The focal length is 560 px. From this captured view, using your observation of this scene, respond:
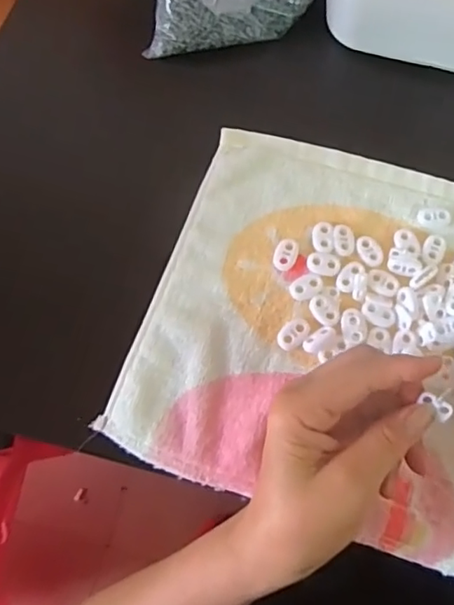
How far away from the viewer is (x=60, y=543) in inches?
43.29

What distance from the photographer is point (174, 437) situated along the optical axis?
0.36 m

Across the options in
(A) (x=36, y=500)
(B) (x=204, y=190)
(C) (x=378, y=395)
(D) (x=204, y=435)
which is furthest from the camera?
(A) (x=36, y=500)

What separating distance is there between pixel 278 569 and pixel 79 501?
2.916 ft

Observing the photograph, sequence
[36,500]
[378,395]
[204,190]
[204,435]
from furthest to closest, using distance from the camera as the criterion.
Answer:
[36,500] > [204,190] > [204,435] > [378,395]

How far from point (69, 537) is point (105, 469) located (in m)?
0.12

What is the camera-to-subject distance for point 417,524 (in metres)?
0.33

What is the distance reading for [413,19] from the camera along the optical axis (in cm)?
35.9

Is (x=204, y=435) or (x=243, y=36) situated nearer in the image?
(x=204, y=435)

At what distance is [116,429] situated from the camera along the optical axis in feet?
1.19

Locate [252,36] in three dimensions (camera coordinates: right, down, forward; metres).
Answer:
(0.020, -0.211, 0.416)

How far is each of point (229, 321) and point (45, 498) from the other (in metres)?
0.84

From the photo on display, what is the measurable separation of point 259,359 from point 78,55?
293 millimetres

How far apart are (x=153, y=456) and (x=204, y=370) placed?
56mm

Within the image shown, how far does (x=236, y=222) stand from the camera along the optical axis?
38.4cm

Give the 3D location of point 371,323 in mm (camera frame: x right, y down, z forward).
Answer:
(94, 12, 356)

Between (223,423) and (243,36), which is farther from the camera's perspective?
(243,36)

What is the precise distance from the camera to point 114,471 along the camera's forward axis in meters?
1.13

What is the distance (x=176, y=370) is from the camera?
1.202 ft

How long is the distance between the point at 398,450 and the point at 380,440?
0.038ft

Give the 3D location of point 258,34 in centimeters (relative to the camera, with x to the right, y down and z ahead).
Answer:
(2.4, -21.2, 41.6)

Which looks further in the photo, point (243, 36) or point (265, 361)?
point (243, 36)

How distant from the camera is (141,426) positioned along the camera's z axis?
360 mm
